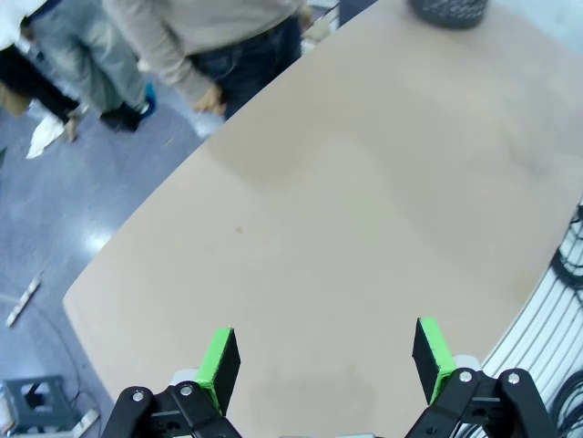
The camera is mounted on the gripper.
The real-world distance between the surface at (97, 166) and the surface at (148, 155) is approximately 0.42 m.
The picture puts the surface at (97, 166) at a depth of 1.86 m.
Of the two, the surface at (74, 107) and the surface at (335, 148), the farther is the surface at (74, 107).
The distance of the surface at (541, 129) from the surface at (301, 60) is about 0.49 m.
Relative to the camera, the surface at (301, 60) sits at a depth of 0.62 m.
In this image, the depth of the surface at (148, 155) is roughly 1.79 m.
